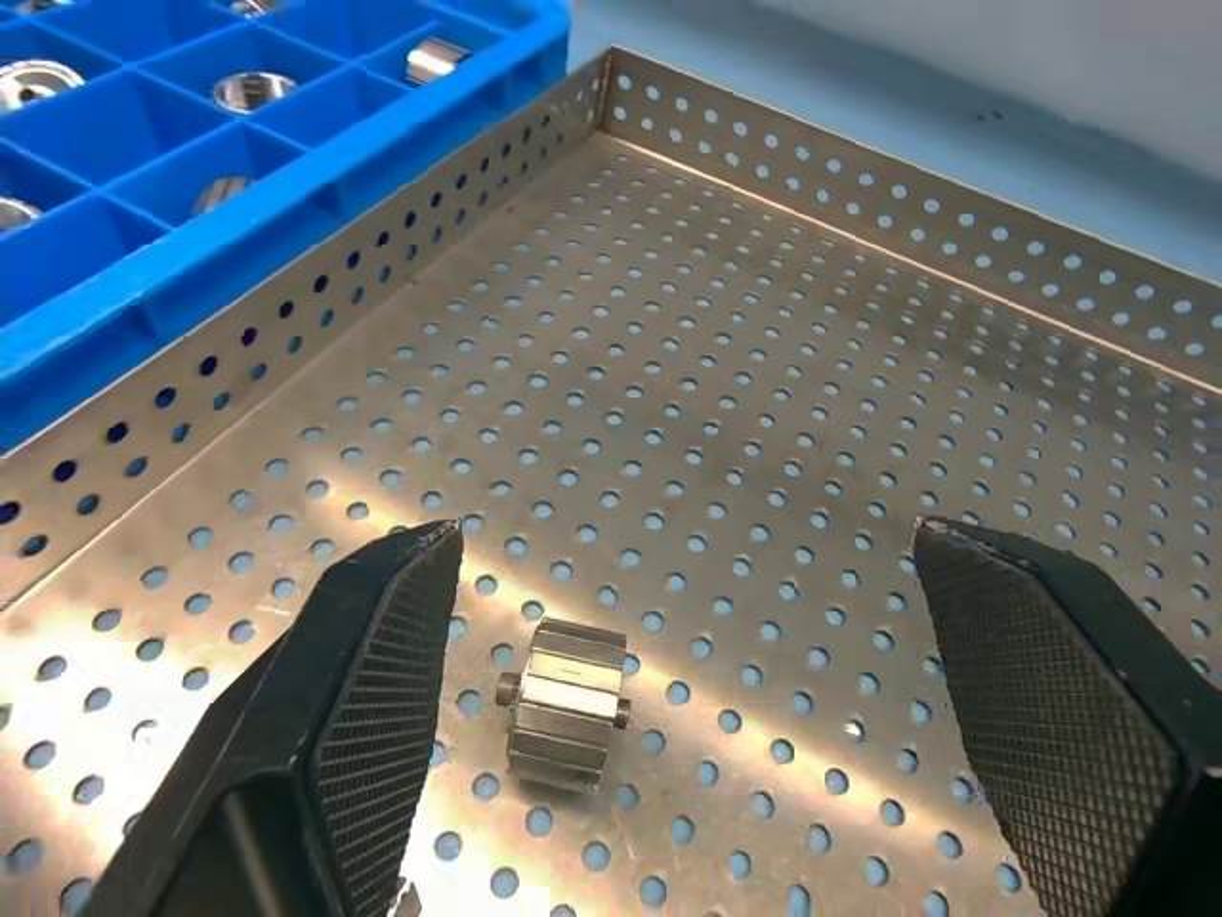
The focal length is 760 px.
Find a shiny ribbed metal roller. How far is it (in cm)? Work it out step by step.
Position in the image: (566, 705)
Edge pixels: (546, 783), (579, 626)
Size in the image = √((579 - 546)² + (783 - 626)²) = 160 px
Physical size ≈ 3.9 cm
Distance from the camera = focal length · physical size / size in the image = 760 · 3.9 / 160 = 18.5 cm
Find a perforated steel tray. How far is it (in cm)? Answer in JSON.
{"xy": [676, 339], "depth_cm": 30.7}
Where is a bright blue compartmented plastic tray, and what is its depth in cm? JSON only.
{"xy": [117, 272], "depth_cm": 21.5}
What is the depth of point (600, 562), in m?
0.237
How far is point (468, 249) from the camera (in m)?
0.323
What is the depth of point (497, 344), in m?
0.290
